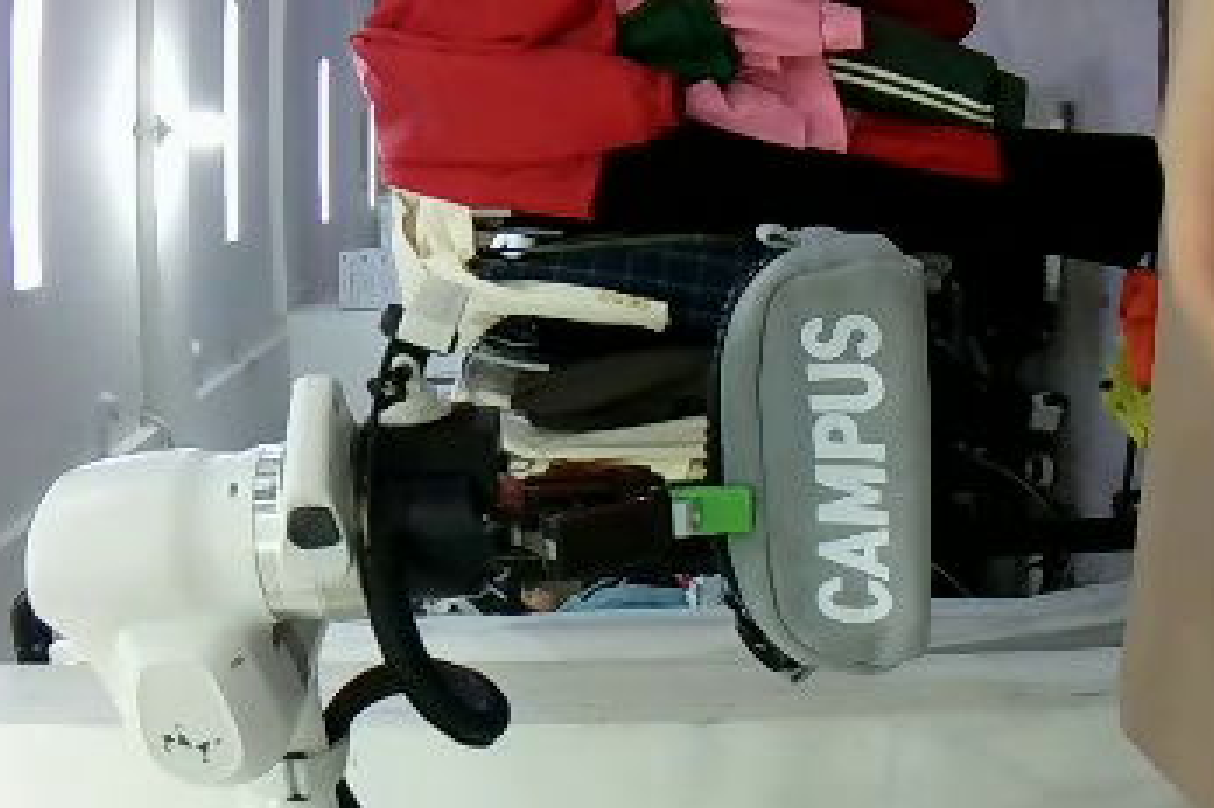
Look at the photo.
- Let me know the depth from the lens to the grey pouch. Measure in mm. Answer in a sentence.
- Seen from the camera, the grey pouch lies at a depth of 567 millimeters.
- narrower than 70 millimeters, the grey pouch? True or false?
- false
